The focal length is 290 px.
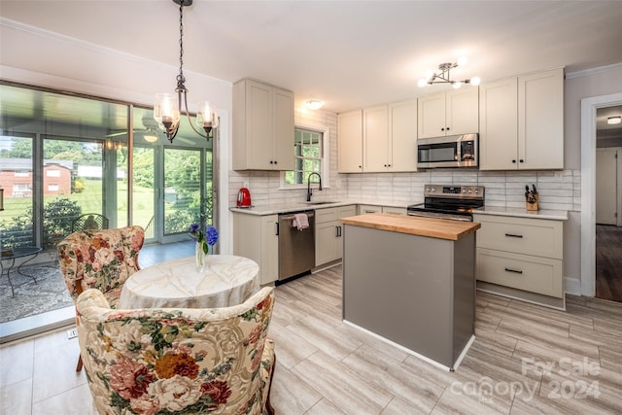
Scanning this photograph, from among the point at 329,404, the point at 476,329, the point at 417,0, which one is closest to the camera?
the point at 329,404

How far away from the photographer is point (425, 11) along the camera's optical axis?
2.12 m

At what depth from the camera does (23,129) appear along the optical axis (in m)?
2.40

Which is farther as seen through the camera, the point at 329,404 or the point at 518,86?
the point at 518,86

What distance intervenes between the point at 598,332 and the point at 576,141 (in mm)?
2043

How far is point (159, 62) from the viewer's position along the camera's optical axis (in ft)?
9.90

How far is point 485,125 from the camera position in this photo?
356 cm

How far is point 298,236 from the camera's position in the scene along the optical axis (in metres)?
3.76

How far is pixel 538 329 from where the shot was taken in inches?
98.9

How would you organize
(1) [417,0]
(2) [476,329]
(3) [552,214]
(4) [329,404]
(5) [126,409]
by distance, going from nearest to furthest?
(5) [126,409]
(4) [329,404]
(1) [417,0]
(2) [476,329]
(3) [552,214]

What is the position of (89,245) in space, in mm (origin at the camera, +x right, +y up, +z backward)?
(-1571, -269, -2062)

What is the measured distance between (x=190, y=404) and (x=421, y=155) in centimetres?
396

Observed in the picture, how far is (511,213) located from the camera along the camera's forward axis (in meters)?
3.16

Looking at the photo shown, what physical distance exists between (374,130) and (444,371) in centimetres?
357

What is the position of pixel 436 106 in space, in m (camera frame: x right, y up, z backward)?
(1.71, 1.38, -3.96)

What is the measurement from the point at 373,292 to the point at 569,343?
1.57m

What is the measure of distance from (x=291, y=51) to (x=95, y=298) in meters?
2.61

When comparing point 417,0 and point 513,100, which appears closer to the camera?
point 417,0

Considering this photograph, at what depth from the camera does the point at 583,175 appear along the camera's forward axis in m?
3.19

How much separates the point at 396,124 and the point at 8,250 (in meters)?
4.59

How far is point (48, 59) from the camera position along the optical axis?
7.97 feet

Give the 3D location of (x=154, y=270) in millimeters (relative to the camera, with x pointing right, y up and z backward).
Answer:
(-988, -398, -1827)

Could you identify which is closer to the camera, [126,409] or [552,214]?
[126,409]
